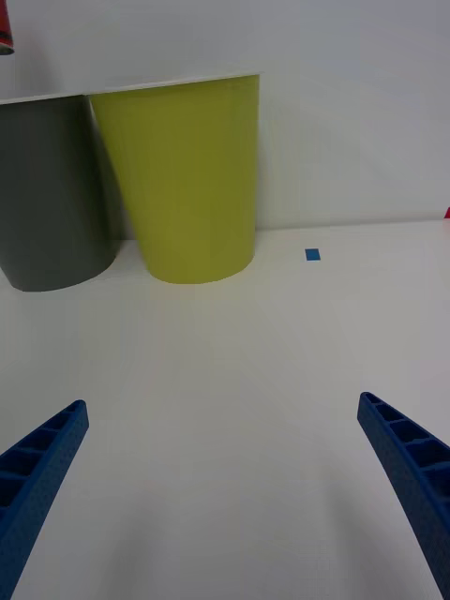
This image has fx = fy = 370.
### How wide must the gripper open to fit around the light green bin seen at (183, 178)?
About 0.169 metres.

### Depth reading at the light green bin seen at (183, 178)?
The light green bin seen at (183, 178) sits about 0.408 metres away.

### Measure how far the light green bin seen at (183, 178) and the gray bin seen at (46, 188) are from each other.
Roughly 0.182 metres.

